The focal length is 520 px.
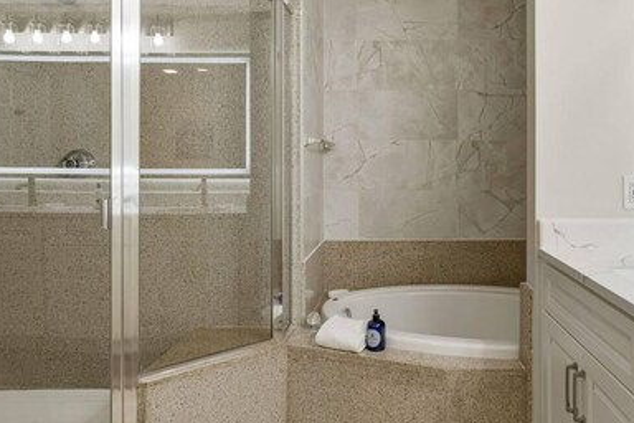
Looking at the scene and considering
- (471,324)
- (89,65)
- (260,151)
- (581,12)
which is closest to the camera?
(581,12)

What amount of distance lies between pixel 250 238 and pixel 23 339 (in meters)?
0.88

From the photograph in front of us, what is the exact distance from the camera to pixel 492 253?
2.95 metres

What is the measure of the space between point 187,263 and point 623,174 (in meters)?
1.73

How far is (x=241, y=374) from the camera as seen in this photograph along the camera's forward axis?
2248 millimetres

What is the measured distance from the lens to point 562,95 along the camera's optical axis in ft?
5.61

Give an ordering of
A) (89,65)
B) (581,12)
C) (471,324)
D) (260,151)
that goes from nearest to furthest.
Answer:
(581,12)
(89,65)
(260,151)
(471,324)

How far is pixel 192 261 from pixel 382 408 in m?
0.97

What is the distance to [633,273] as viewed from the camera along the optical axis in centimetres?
148

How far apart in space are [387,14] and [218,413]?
2.23 metres

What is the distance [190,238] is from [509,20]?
2.11 m

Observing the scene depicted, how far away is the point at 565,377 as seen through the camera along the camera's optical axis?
5.01 ft

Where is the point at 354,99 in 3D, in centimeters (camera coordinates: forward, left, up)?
(302, -23, 66)

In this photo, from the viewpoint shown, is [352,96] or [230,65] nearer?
[230,65]

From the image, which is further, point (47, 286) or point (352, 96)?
point (352, 96)

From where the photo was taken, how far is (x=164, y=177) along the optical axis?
7.07 feet

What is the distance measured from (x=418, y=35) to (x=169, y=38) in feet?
4.78

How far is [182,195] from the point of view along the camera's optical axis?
2.22 meters

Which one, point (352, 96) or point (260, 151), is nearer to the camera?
point (260, 151)

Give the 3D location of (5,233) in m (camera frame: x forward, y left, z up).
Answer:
(2.10, 1.10, -0.07)

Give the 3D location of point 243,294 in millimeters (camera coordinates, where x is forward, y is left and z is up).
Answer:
(2380, 302, -354)

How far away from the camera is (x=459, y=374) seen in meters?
1.93

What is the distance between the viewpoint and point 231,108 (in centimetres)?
228
